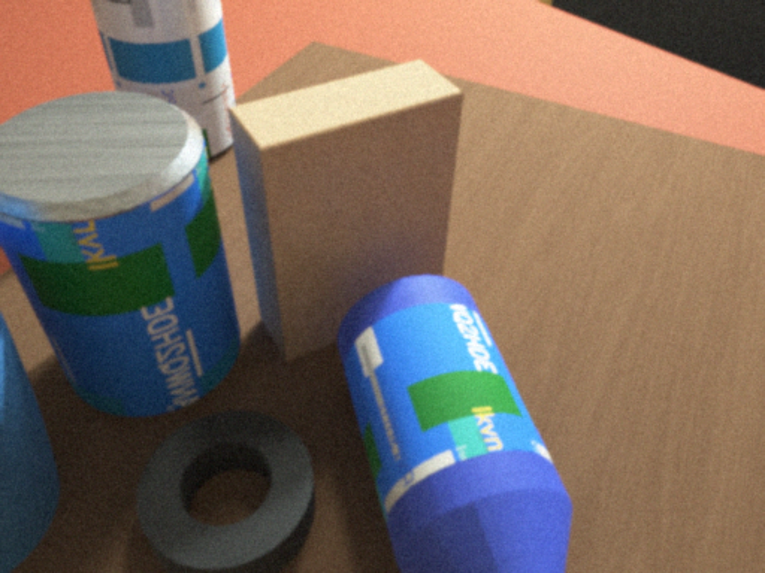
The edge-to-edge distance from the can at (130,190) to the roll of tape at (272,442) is 0.7 in.
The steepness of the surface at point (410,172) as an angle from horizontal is 90 degrees.
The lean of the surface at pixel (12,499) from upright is 7 degrees.
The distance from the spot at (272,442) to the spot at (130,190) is 4.1 in.
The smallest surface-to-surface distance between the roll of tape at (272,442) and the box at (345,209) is 1.6 in.
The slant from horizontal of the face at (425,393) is 20 degrees.
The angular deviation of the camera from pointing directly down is 45 degrees.
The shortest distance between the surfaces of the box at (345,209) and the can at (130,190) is 0.4 in.
